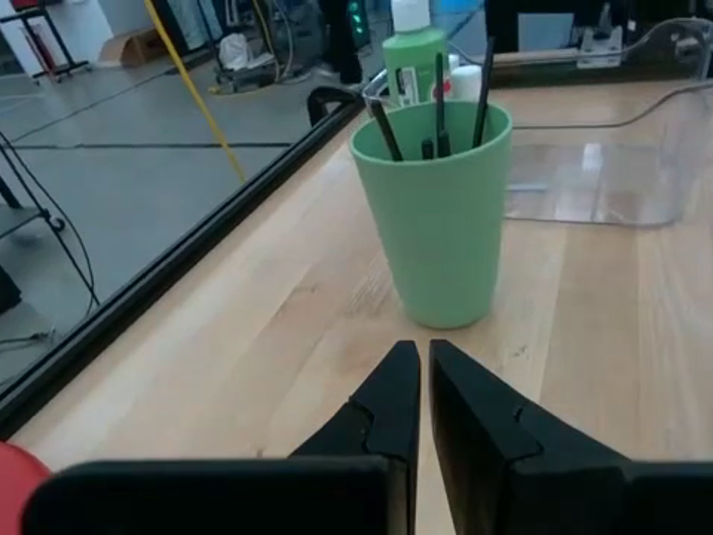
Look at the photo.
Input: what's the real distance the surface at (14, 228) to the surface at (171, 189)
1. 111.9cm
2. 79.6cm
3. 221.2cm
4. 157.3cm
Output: 2
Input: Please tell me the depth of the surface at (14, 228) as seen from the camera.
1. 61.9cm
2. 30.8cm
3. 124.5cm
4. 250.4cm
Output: 4
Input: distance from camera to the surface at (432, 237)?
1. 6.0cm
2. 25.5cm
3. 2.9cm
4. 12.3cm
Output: 2
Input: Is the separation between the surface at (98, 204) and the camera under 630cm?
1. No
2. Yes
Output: 2
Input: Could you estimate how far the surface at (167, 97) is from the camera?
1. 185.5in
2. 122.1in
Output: 1
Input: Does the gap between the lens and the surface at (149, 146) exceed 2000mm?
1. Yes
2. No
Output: 1
